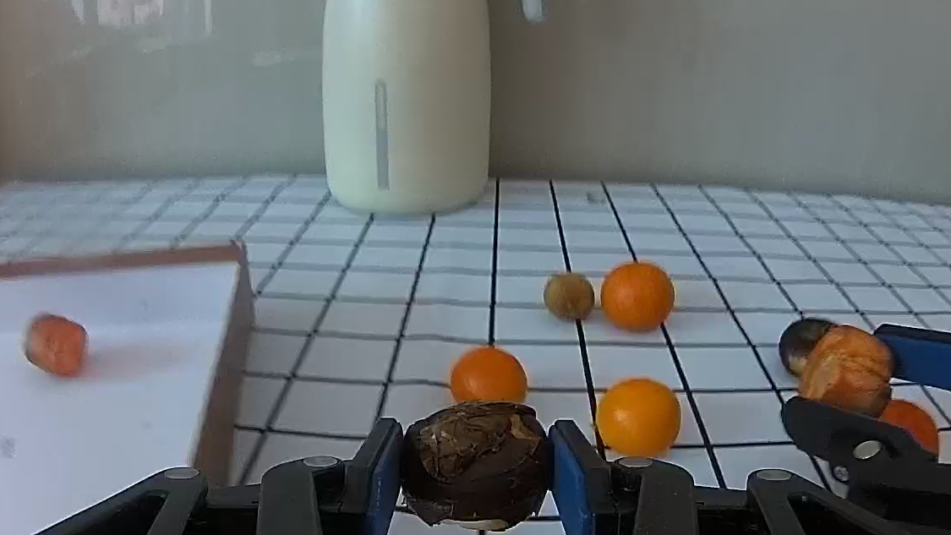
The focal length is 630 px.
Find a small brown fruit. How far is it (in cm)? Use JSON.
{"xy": [850, 368], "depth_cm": 17.1}
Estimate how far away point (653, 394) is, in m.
0.24
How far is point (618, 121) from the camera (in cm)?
56.5
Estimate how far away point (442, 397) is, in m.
0.29
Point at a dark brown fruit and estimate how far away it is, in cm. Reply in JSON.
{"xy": [479, 460], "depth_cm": 13.4}
